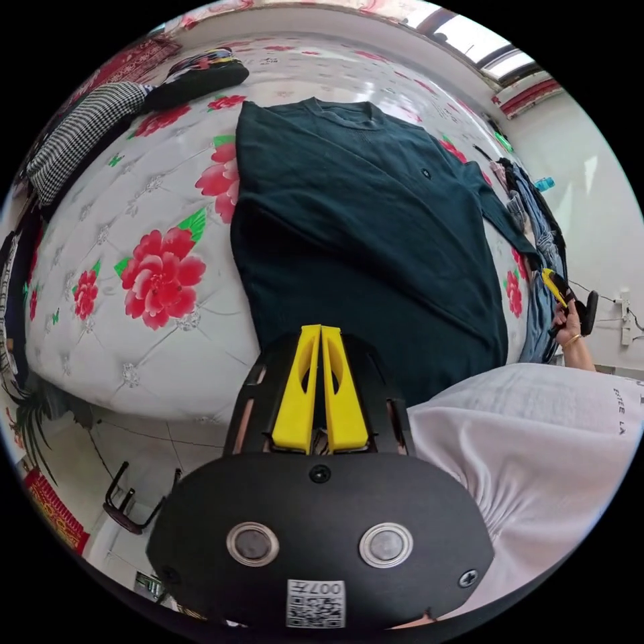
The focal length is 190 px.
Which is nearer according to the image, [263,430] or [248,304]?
[263,430]

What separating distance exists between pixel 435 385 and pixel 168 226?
0.423 meters

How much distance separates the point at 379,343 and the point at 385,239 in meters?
0.129

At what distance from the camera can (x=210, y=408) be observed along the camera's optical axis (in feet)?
0.596

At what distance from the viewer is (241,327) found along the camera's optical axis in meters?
0.186

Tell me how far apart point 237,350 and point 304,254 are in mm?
125

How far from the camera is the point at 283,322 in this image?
0.190m

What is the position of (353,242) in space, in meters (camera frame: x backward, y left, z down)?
(-0.196, -0.033, -0.093)

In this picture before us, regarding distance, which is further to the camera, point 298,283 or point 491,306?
point 491,306

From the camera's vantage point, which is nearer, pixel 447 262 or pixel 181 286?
pixel 181 286

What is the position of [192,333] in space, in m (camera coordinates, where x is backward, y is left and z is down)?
(-0.174, 0.140, 0.008)

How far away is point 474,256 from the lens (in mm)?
270

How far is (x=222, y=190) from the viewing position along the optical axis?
0.585 feet

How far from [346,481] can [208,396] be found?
0.194 m

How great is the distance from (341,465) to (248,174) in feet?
0.883

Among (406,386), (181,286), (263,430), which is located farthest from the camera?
(406,386)

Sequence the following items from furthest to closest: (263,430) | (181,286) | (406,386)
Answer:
(406,386) > (181,286) > (263,430)

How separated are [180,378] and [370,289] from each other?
0.242 meters

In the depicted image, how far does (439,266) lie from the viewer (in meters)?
0.241

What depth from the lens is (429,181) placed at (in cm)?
24.5

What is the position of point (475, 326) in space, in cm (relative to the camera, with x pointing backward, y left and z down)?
(-25.8, -25.5, 0.0)

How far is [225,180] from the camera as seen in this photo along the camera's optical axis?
17.8 centimetres

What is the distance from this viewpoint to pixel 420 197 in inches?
9.29
